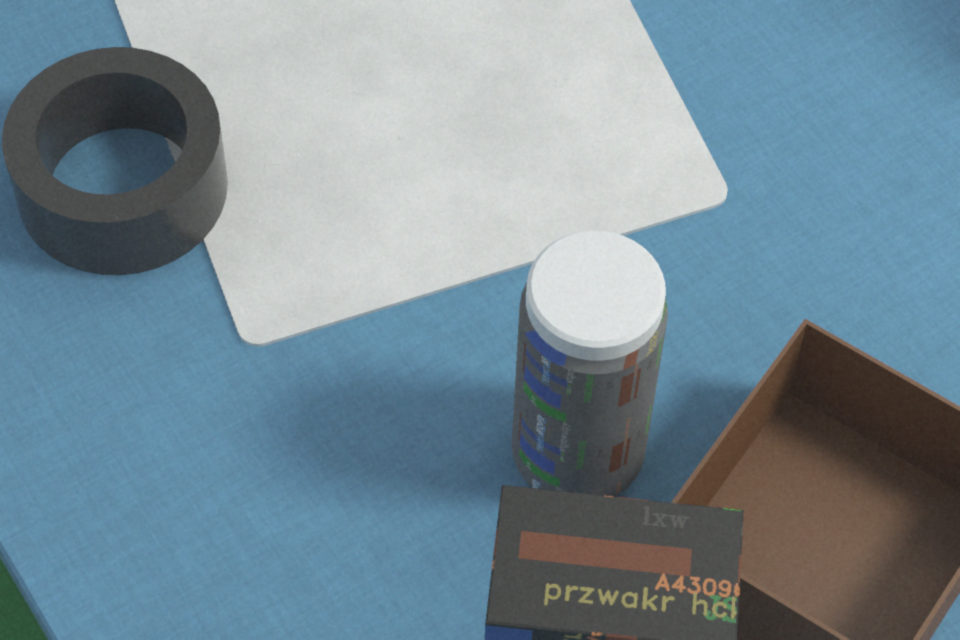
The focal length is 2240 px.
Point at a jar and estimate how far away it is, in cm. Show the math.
Pixel: (587, 363)
Edge pixels: (517, 354), (658, 369)
Span in pixels = sqrt((658 - 517)^2 + (369 - 354)^2) = 142 px
Physical span ≈ 6.3 cm
Depth = focal length * physical span / span in pixels = 2240 * 6.3 / 142 = 99.4 cm
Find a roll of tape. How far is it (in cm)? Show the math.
Pixel: (101, 106)
Edge pixels: (88, 51), (148, 270)
Span in pixels = sqrt((148 - 88)^2 + (270 - 51)^2) = 227 px
Physical span ≈ 11.9 cm
Depth = focal length * physical span / span in pixels = 2240 * 11.9 / 227 = 117.4 cm
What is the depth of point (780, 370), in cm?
105.9
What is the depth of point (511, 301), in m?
1.140
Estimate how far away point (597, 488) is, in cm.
106.0
